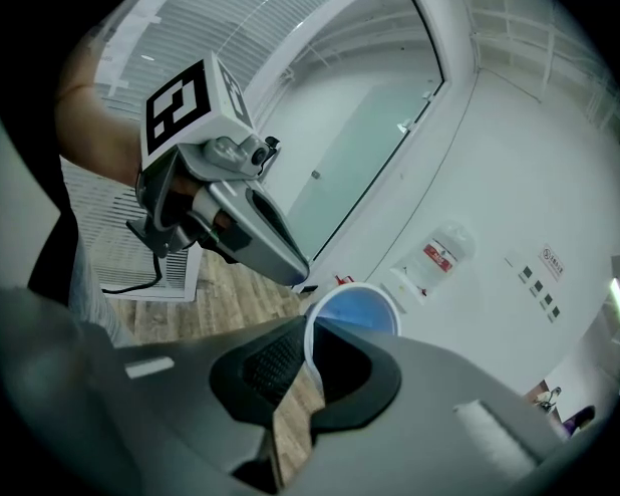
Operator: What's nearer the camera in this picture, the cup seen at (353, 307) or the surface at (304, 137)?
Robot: cup seen at (353, 307)
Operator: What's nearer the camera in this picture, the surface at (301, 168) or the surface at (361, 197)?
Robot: surface at (361, 197)
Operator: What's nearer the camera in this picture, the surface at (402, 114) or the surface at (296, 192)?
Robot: surface at (402, 114)
